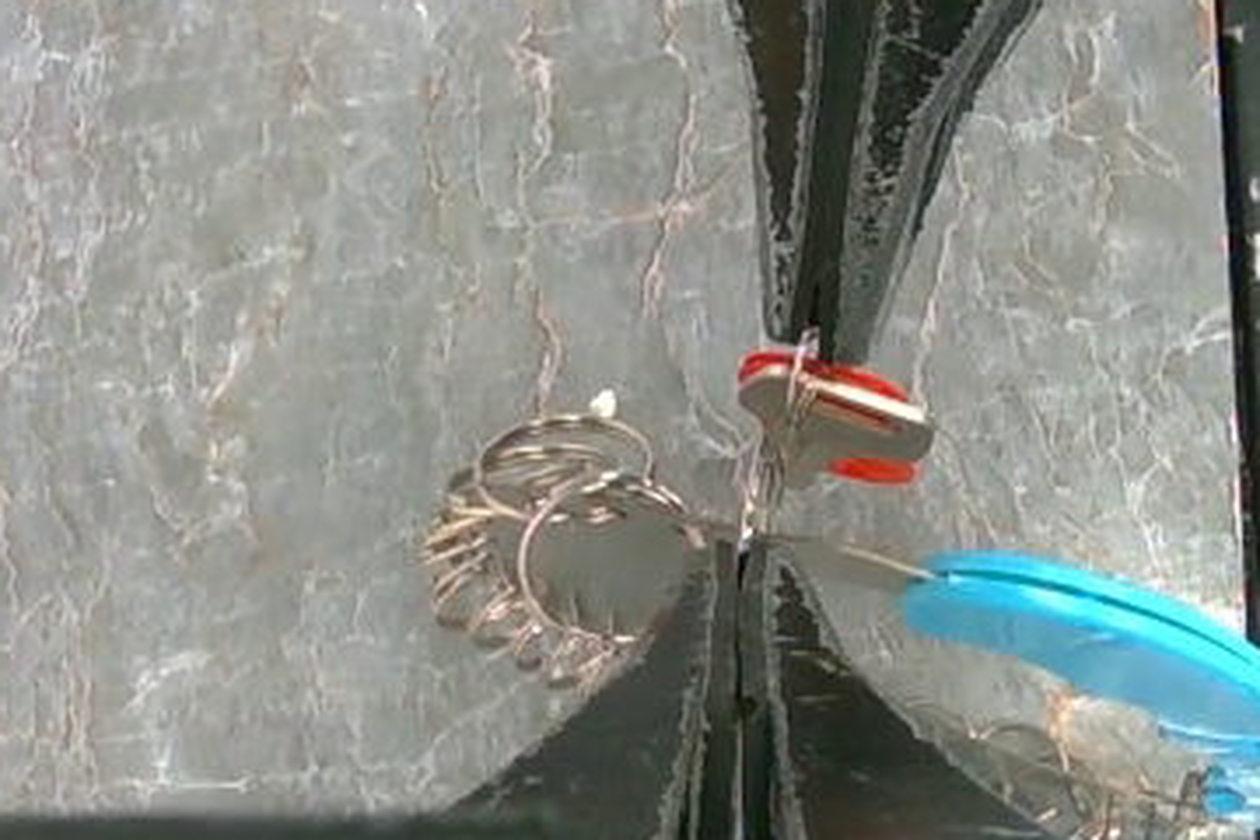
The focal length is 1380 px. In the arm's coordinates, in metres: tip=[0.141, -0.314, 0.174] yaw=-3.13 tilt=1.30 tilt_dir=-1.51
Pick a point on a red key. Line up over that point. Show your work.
Red key: at (834, 414)
Where the gripper would land: (877, 788)
Error right in the image ≈ 0.010 m (measured parallel to the ground, though from here the point appears left of the landing spot)
Error up in the image ≈ 0.017 m
Image right, in the arm's axes = (cos(yaw), sin(yaw)) = (cos(-3.13), sin(-3.13)) = (-1.000, -0.012)
Image up, in the arm's axes = (-sin(yaw), cos(yaw)) = (0.012, -1.000)
Move = error right × image right + error up × image up = 0.010 × (-1.000, -0.012) + 0.017 × (0.012, -1.000) = (-0.010, -0.017) m
New position = tip + move = (0.141, -0.314) + (-0.010, -0.017) = (0.131, -0.331) m
Length of the move = √((-0.010)² + (-0.017)²) = 0.01972 m
Already lined up (within 0.02 m)? 0.01972 < 0.02, so yes
